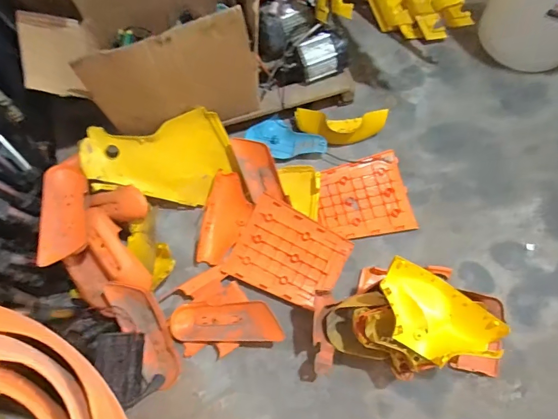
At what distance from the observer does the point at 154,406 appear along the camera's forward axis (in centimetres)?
104.3

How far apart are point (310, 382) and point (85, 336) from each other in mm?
632

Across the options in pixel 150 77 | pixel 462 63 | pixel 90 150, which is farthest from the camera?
pixel 462 63

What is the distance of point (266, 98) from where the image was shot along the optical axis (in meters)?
1.270

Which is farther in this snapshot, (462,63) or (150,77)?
(462,63)

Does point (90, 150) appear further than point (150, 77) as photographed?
Yes

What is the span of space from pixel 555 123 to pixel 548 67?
23.9cm

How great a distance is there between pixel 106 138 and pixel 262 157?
0.462 m

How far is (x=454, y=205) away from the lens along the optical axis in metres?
1.212

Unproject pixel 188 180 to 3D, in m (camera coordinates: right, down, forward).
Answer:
(-0.288, -0.091, 1.217)

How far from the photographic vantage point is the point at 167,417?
1.045 m

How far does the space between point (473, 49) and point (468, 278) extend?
855 millimetres

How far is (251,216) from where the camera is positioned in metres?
1.201

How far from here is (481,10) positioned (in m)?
1.437

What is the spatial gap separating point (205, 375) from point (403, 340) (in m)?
0.571

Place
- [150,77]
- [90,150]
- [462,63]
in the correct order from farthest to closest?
[462,63] > [90,150] > [150,77]

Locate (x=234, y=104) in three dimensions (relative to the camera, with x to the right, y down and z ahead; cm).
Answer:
(-13.7, -32.1, 118.2)

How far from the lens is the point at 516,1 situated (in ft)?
4.453

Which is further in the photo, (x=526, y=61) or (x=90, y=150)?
(x=526, y=61)

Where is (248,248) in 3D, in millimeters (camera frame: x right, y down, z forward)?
(-91, 118, 1154)

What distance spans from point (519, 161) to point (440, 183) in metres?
0.257

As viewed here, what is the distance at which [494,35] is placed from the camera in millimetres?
1445

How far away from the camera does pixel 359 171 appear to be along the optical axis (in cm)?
125.2
